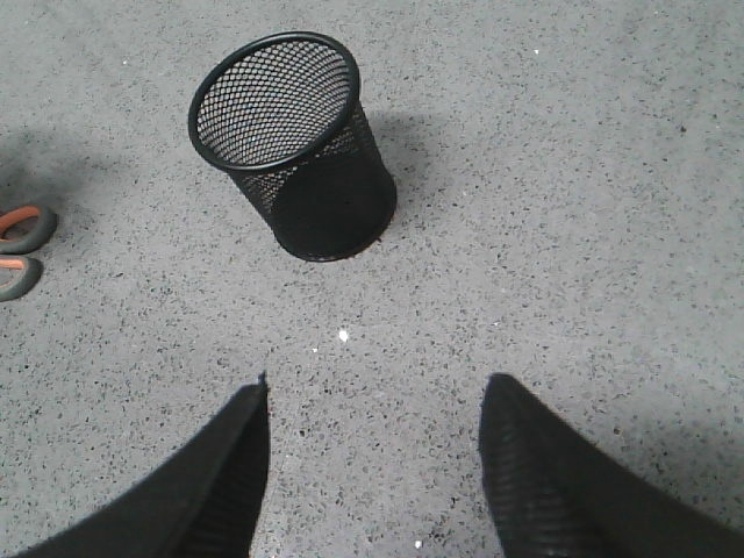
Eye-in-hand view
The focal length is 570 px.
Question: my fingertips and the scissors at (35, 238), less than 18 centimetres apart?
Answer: No

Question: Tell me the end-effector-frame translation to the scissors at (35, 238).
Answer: Left 23.7 centimetres / down 5.3 centimetres / forward 29.1 centimetres

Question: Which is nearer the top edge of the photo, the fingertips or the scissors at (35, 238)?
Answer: The scissors at (35, 238)

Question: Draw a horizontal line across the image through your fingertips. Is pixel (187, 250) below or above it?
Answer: Above

